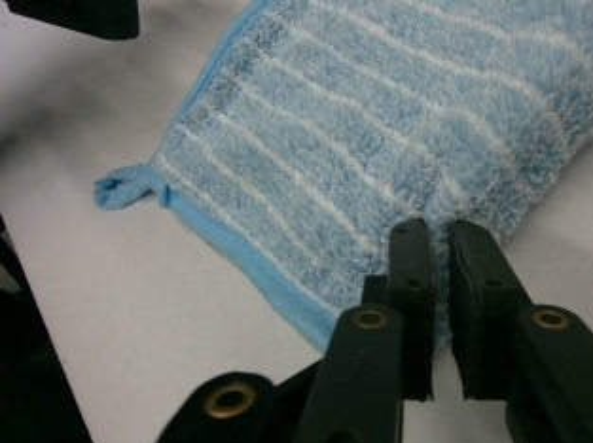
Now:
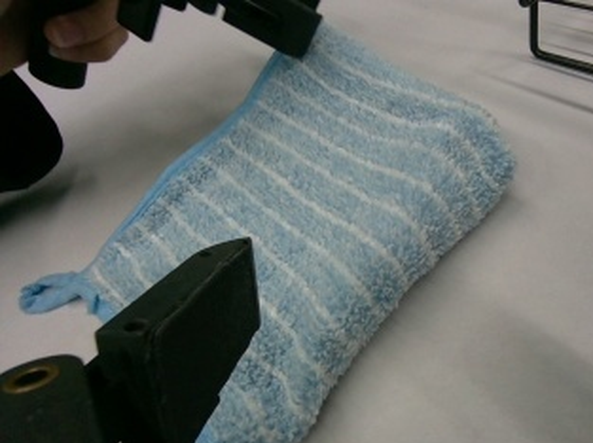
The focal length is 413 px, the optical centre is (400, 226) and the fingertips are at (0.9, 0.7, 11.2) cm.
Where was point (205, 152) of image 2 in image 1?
[272, 5]
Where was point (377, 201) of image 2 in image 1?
[524, 33]
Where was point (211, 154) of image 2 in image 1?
[279, 7]
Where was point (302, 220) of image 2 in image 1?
[411, 74]
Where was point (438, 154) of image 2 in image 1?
out of view
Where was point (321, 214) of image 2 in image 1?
[437, 65]
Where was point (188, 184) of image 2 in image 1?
[256, 48]
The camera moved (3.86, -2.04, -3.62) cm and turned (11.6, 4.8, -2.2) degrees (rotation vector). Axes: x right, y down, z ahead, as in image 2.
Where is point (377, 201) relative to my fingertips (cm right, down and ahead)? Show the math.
Match in image 1: (524, 33)
Lens distortion: small
With the camera's turn undone = (524, 33) rotated by (-11.6, -4.8, 2.2) degrees = (485, 134)
Shift in x = 485 - 377 = 108 px
Pixels from centre = 485 - 400 = 85 px
Depth = (focal length * move right - pixels from centre * move ahead) / shift = (413 * 3.86 - 85 * (-3.62)) / 108 = (1594.18 - (-307.7)) / 108 = 1901.88 / 108 = 17.6 cm
Right of the camera = (x - centre x) * depth / focal length = (377 - 400) * 17.6 / 413 = -1.0 cm
Down from the camera = (y - centre y) * depth / focal length = (201 - 226) * 17.6 / 413 = -1.1 cm
From the fingertips = (right, down, depth) - fingertips = (-1.0, -1.1, 17.6) - (0.9, 0.7, 11.2) = (-1.9, -1.8, 6.4) cm
Is that point where the fingertips would close? no
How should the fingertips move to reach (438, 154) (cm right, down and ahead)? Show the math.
Match in image 1: out of view, so can't triangulate
Estimated depth ~ 16.6 cm
Right of the camera = (x - centre x) * depth / focal length = (438 - 400) * 16.6 / 413 = 1.5 cm
Down from the camera = (y - centre y) * depth / focal length = (154 - 226) * 16.6 / 413 = -2.9 cm
From the fingertips = (right, down, depth) - fingertips = (1.5, -2.9, 16.6) - (0.9, 0.7, 11.2) = (0.6, -3.6, 5.4) cm
Is that point where the fingertips would close? no
